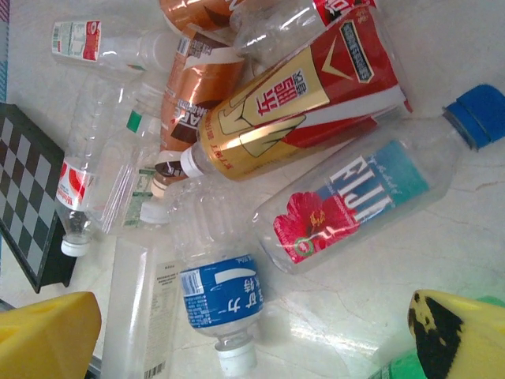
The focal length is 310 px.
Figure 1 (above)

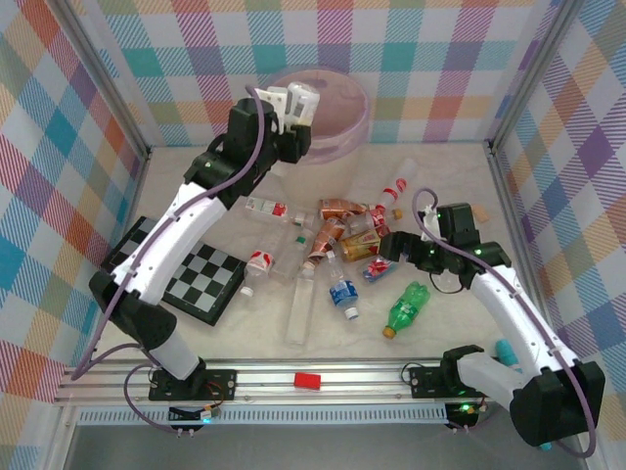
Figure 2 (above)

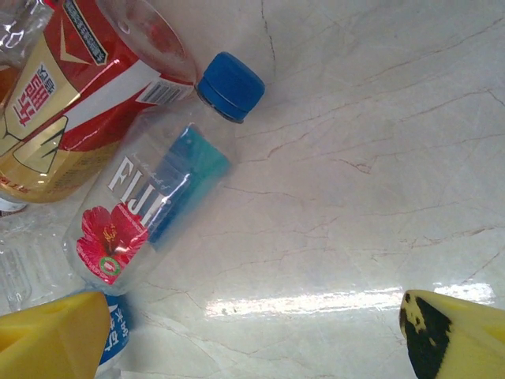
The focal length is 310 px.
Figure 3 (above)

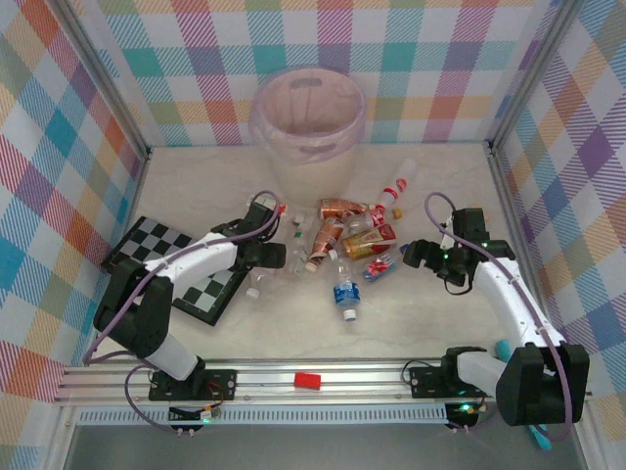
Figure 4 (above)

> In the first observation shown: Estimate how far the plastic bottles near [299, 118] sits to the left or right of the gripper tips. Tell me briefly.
Best guess: 0.029 metres right.
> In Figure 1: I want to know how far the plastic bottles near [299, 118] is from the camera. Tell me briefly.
Close to 0.193 metres.
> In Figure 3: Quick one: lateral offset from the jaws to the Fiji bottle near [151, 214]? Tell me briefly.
Probably 0.053 metres left.
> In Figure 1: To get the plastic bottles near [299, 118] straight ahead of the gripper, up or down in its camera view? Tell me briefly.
Go up to aim at the plastic bottles near [299, 118].
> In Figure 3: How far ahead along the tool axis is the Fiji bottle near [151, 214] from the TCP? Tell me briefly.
0.072 metres along the approach axis.
